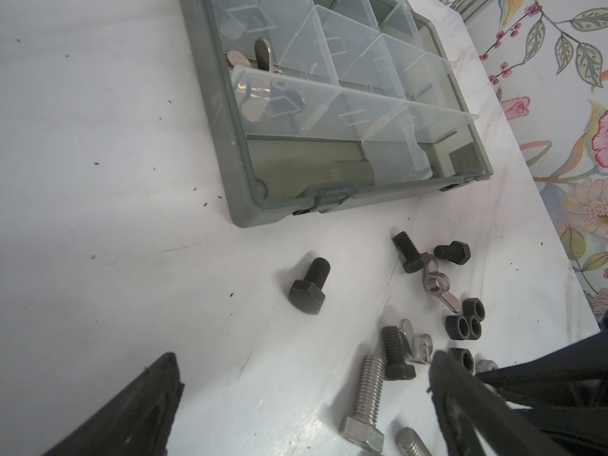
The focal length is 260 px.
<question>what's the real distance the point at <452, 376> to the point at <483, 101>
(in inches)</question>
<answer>Approximately 22.9 in.</answer>
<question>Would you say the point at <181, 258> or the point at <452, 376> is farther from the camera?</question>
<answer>The point at <181, 258>.</answer>
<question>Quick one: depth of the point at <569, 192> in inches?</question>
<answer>Approximately 21.5 in.</answer>
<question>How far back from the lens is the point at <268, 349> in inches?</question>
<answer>Approximately 6.2 in.</answer>
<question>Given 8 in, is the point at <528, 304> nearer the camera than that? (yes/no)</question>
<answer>No.</answer>
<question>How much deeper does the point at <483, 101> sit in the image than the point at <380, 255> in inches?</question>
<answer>Approximately 10.4 in.</answer>
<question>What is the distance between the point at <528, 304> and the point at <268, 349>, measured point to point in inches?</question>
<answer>Approximately 15.7 in.</answer>
